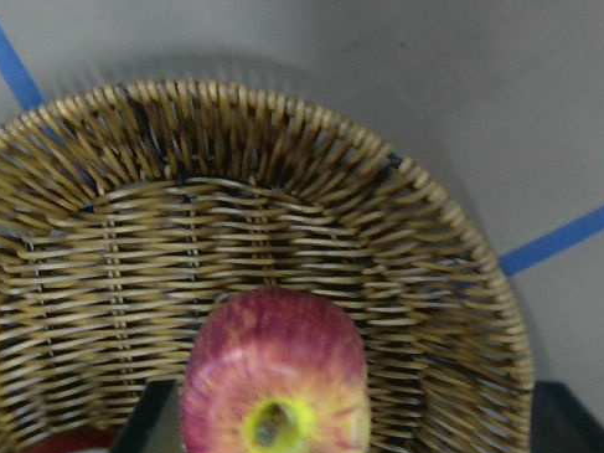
Question: how far away is the surface at column 248, row 363 from the surface at column 422, row 76
A) 254 mm
B) 511 mm
C) 127 mm
D) 63 mm
Answer: C

Question: What's the z-distance of the surface at column 297, row 114 from the camera?
A) 1376 mm
B) 367 mm
C) 710 mm
D) 189 mm
Answer: D

Question: how far is the surface at column 333, row 227 from the surface at column 297, row 27 in real life
A) 77 mm
B) 38 mm
Answer: A

Question: Of the surface at column 248, row 363 and the surface at column 333, row 227, is the latter farther from the camera?
A) No
B) Yes
Answer: B

